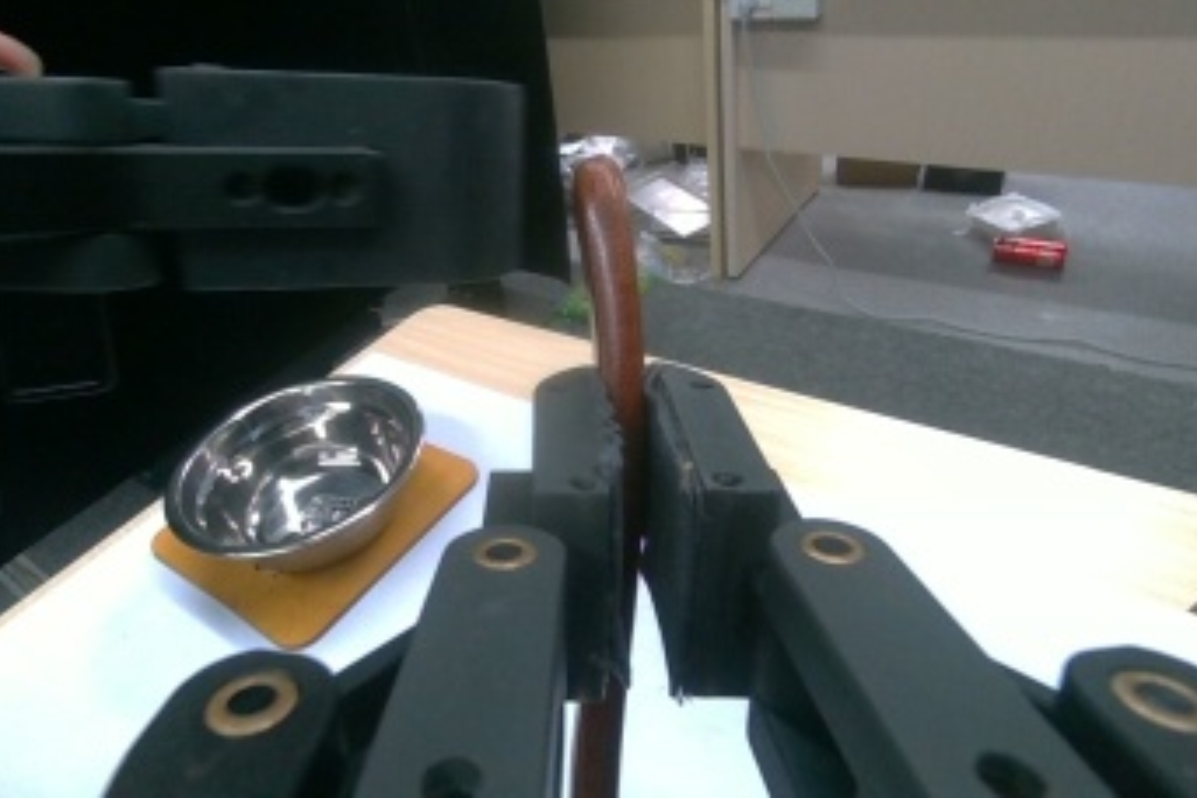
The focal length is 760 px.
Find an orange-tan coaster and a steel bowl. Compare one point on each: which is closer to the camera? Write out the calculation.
Orange-tan coaster: at (292, 603), depth ≈ 37.5 cm
Steel bowl: at (281, 491), depth ≈ 43.4 cm
Comparison: 37.5 < 43.4
Closer to the camera: orange-tan coaster
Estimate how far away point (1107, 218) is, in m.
1.83
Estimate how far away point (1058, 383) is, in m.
1.39
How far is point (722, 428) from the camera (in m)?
0.08
